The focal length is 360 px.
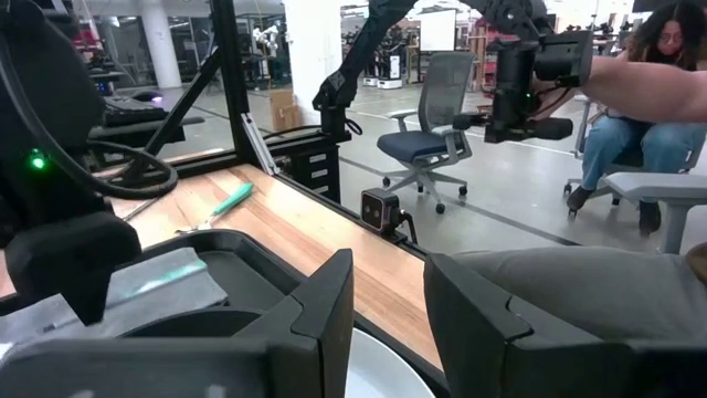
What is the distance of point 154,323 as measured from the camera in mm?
300

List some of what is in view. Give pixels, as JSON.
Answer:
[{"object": "seated person", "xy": [652, 76]}]

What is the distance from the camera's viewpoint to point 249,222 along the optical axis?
0.55m

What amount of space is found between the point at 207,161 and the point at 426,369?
2.347 feet

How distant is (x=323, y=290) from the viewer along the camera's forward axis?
7.8 centimetres

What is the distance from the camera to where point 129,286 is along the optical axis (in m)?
0.38

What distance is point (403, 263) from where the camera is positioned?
16.67 inches

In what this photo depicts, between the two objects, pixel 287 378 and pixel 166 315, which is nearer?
pixel 287 378

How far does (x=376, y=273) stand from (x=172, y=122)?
0.58 metres

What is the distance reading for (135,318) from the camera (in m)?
0.32

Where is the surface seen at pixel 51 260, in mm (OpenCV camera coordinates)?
(-172, 32, 199)

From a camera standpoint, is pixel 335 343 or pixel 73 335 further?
pixel 73 335

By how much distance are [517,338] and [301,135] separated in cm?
93.5

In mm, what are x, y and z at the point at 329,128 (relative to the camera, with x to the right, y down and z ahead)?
(-74, -205, 991)

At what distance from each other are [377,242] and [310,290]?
0.40 meters

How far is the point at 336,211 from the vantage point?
573 millimetres

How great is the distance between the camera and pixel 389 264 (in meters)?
0.42

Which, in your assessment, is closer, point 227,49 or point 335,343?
point 335,343
